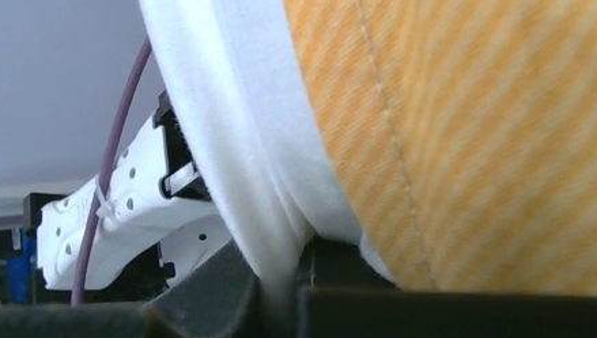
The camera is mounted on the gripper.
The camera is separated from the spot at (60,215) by 0.445 m.
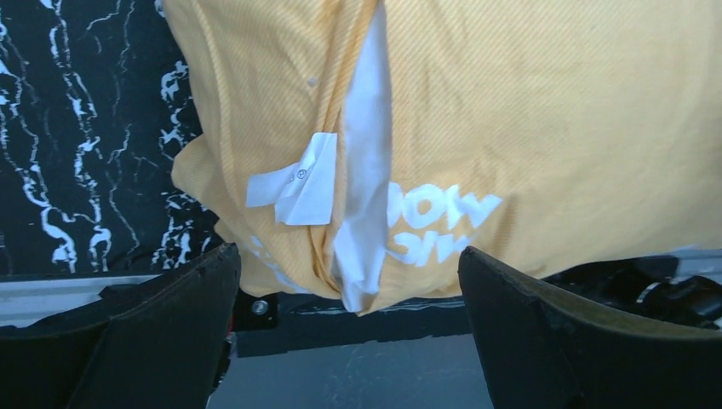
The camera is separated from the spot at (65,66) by 0.355 m.
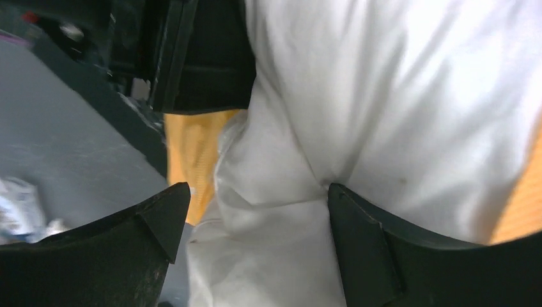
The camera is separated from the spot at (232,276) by 0.156 m.
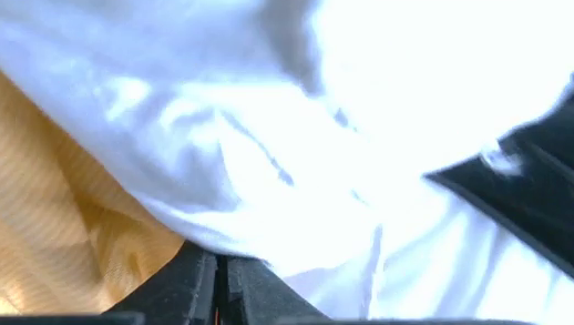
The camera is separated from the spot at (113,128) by 0.100 m.
